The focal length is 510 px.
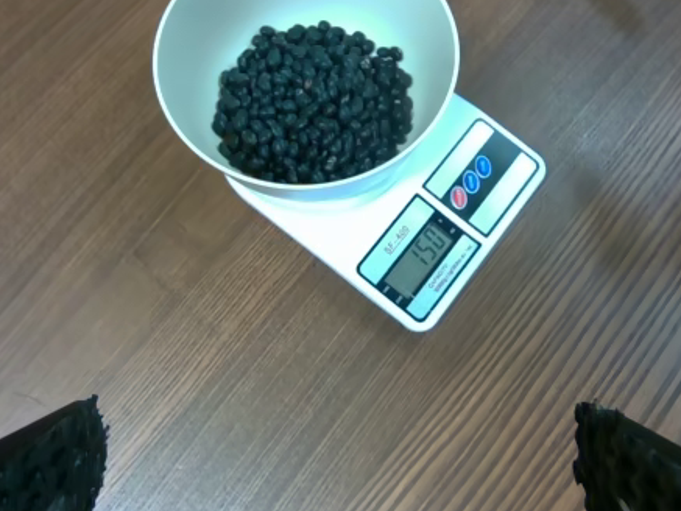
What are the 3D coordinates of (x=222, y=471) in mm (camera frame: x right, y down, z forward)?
(-74, 136, 319)

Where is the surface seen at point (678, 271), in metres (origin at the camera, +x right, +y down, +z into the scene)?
(0.234, 0.011, 0.343)

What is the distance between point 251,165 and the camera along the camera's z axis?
31.7cm

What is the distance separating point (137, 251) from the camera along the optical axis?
35.8cm

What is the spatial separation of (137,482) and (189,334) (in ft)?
0.32

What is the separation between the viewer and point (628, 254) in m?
0.35

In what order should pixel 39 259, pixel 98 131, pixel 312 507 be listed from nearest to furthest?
pixel 312 507 → pixel 39 259 → pixel 98 131

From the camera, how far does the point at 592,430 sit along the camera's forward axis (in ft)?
0.31

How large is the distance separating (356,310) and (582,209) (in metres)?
0.18

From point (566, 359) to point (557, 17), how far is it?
267 mm

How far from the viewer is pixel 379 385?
330 millimetres

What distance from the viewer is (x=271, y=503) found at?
0.31 meters

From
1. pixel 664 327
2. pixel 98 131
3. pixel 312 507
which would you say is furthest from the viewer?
pixel 98 131

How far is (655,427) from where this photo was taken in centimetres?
31.8

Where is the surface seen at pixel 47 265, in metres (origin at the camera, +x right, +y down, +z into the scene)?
(-0.205, 0.007, 0.357)

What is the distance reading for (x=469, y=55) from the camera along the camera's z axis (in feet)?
1.28

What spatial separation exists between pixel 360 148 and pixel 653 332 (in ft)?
0.76

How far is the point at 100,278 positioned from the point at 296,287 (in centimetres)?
13.7

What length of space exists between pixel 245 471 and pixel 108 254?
175mm

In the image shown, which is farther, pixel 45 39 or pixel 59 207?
pixel 45 39

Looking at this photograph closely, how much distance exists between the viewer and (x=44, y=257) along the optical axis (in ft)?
1.18

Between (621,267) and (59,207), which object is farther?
(59,207)
